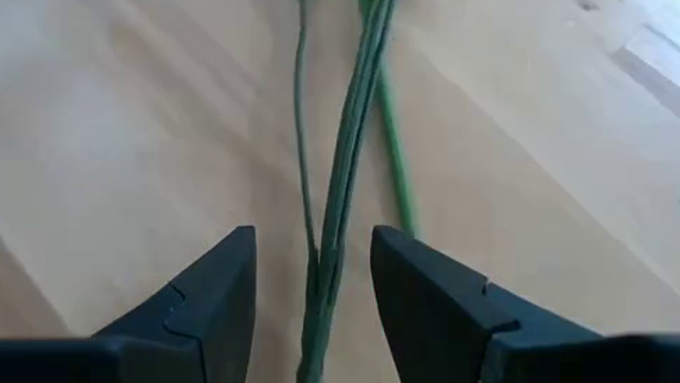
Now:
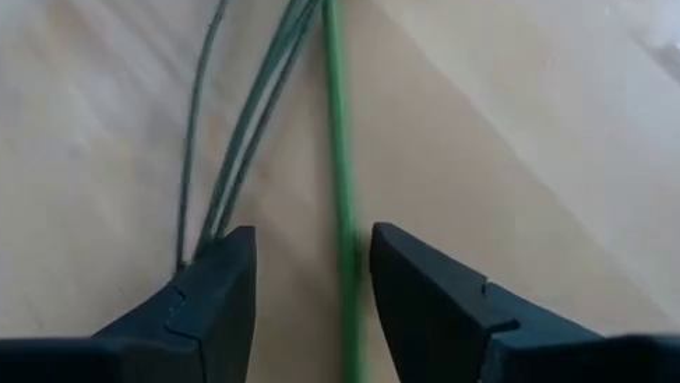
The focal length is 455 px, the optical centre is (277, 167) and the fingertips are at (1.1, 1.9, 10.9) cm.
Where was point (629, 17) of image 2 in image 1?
[589, 28]
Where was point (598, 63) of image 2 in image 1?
[571, 65]
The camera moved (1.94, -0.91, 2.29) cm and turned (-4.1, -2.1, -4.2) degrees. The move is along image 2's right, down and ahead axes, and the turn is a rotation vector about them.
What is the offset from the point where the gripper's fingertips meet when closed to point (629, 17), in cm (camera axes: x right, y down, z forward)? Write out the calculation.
Same point in image 1: (589, 28)
Lens distortion: small
Corrected for the turn = (589, 28) rotated by (4.1, 2.1, 4.2) degrees = (633, 13)
Parallax in x = 633 − 629 = 4 px, too small to triangulate
Estimated depth ≈ 10.8 cm
Right of the camera ≈ 8.5 cm
Down from the camera ≈ -3.6 cm
Offset = (right, down, depth) − fingertips = (8.5, -3.6, 10.8) − (1.1, 1.9, 10.9) = (7.4, -5.5, -0.1) cm
Is that point where the fingertips would close? no
